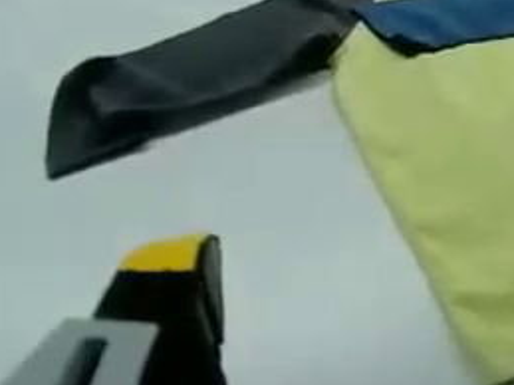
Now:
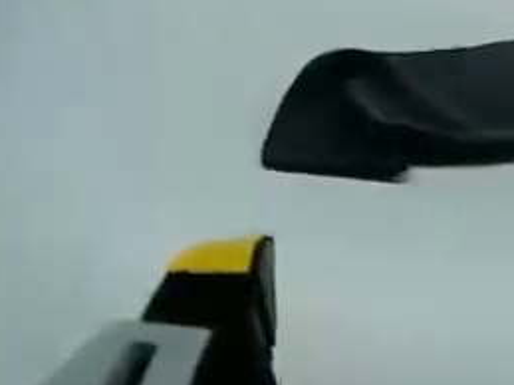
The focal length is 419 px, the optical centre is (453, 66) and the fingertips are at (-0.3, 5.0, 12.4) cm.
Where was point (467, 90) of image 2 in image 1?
[186, 65]
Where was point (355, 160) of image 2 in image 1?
[105, 148]
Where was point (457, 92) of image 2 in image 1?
[178, 70]
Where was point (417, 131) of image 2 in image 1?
[142, 111]
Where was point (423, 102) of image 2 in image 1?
[149, 86]
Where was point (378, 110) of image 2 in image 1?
[111, 103]
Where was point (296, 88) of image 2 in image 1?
[58, 104]
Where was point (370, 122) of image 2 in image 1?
[99, 115]
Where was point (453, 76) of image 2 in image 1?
[175, 57]
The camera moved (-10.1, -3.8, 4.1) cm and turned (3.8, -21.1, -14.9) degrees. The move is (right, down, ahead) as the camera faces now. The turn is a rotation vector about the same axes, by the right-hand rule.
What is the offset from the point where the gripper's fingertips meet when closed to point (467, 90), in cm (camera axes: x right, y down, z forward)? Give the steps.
Same point in image 1: (186, 65)
Lens distortion: too large to triangulate
Depth ≈ 29.6 cm
Right of the camera = (x - centre x) × depth / focal length = (467 - 453) × 29.6 / 419 = 1.0 cm
Down from the camera = (y - centre y) × depth / focal length = (90 - 66) × 29.6 / 419 = 1.7 cm
From the fingertips = (right, down, depth) - fingertips = (1.0, 1.7, 29.6) - (-0.3, 5.0, 12.4) = (1.3, -3.3, 17.2) cm
Between the fingers? no
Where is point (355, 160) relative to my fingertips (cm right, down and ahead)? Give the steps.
Same point in image 1: (105, 148)
Lens distortion: too large to triangulate
Depth ≈ 23.6 cm
Right of the camera ≈ -5.7 cm
Down from the camera ≈ 5.5 cm
From the fingertips = (right, down, depth) - fingertips = (-5.7, 5.5, 23.6) - (-0.3, 5.0, 12.4) = (-5.4, 0.5, 11.2) cm
Between the fingers? no
